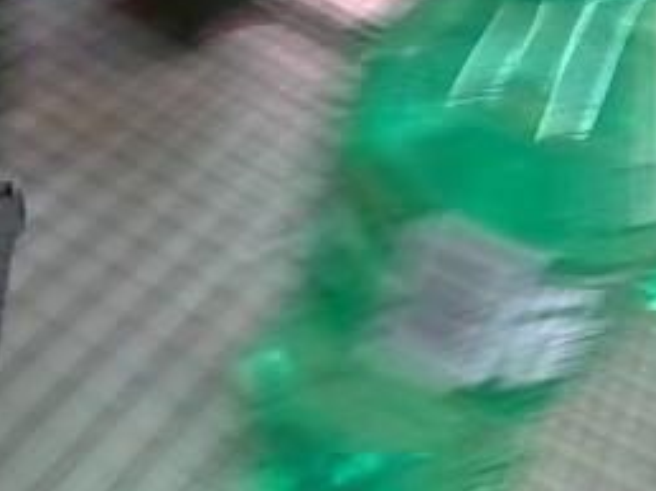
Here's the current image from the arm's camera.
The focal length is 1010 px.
So is the surface at (540, 329) further from the camera than 80 mm, would you say?
[A] No
[B] Yes
B
Is the surface at (212, 296) at less than 100 mm from the camera?
[A] Yes
[B] No
B
Is it the surface at (146, 479) or the surface at (527, 108) that's farther from the camera?
[A] the surface at (146, 479)
[B] the surface at (527, 108)
A
Please tell me the depth of the surface at (120, 44) as seen from the camera.
[A] 964 mm
[B] 348 mm
[C] 580 mm
[D] 209 mm
B
What's the distance to the surface at (436, 207) from the camera position?
[A] 229 mm
[B] 152 mm
B
Work out how far the surface at (499, 403) is from the camera's viewpoint.
[A] 25 mm
[B] 178 mm
[C] 93 mm
[D] 48 mm
B
Quick check: how far is the surface at (540, 329) from the surface at (527, 108)?
[A] 18 mm
[B] 8 mm
[C] 4 mm
[D] 37 mm
D
